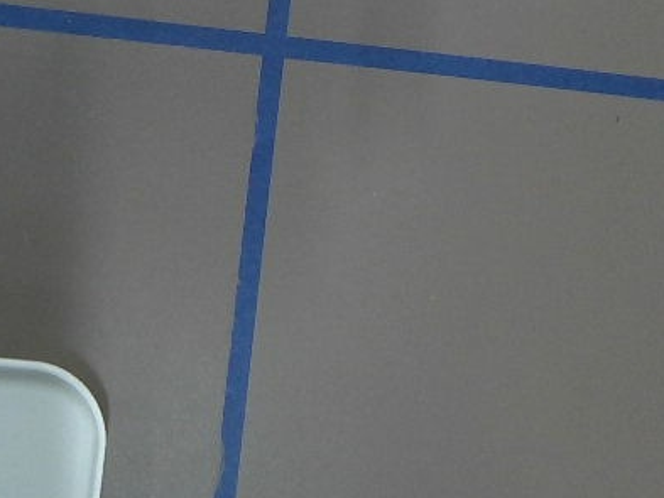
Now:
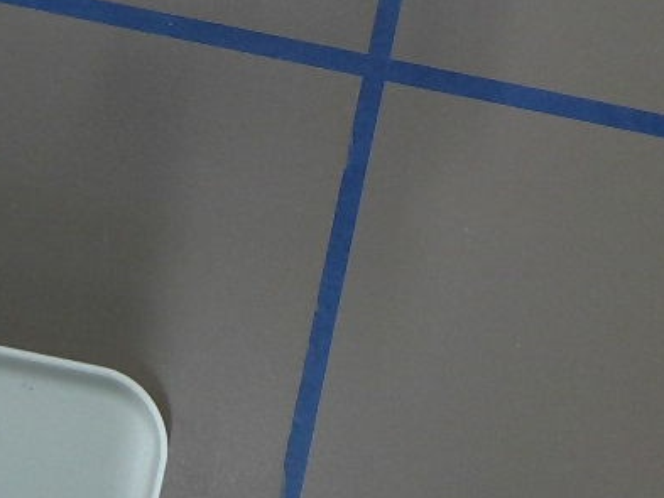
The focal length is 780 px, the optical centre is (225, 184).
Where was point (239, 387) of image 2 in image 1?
[170, 367]
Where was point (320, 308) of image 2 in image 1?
[241, 282]
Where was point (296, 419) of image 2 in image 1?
[228, 391]
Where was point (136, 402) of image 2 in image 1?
[70, 392]
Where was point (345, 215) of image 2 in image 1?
[257, 191]
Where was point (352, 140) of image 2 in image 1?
[257, 119]
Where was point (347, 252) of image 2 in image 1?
[262, 226]
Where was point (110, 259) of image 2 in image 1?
[32, 256]
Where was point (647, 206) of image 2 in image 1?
[541, 156]
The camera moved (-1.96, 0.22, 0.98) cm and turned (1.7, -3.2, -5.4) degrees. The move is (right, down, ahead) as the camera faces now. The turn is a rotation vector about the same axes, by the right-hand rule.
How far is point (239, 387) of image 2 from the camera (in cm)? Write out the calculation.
Match in image 1: (170, 367)
Lens distortion: small
Corrected for the turn = (170, 367) rotated by (-1.7, 3.2, 5.4) degrees = (195, 387)
Parallax in x = 195 − 239 = -44 px
Pixels from centre = 195 − 225 = -30 px
Depth = (focal length × move right − pixels from centre × move ahead) / parallax = (780 × (-1.96) − (-30) × 0.98) / (-44) = (-1528.8 − (-29.4)) / (-44) = -1499.4 / (-44) = 34.1 cm
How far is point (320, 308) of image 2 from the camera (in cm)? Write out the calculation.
Match in image 1: (241, 282)
Lens distortion: small
Corrected for the turn = (241, 282) rotated by (-1.7, 3.2, 5.4) degrees = (274, 309)
Parallax in x = 274 − 320 = -46 px
Pixels from centre = 274 − 225 = 49 px
Depth = (focal length × move right − pixels from centre × move ahead) / parallax = (780 × (-1.96) − 49 × 0.98) / (-46) = (-1528.8 − 48.02) / (-46) = -1576.82 / (-46) = 34.3 cm
